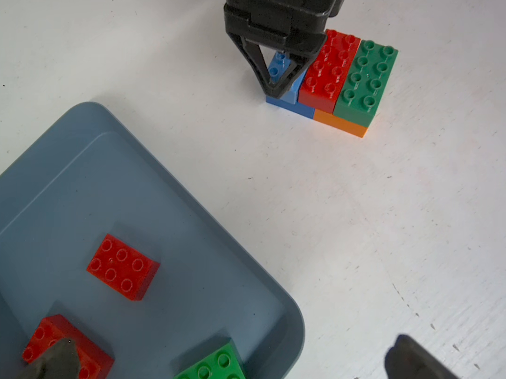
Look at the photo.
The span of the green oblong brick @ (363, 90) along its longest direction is 6.5 centimeters.
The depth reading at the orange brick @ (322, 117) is 28.6 centimeters.
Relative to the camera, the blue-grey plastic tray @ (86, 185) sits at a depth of 30.7 centimeters.
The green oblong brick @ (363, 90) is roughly 3.1 centimeters across.
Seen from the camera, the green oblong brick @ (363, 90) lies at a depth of 25.7 centimeters.
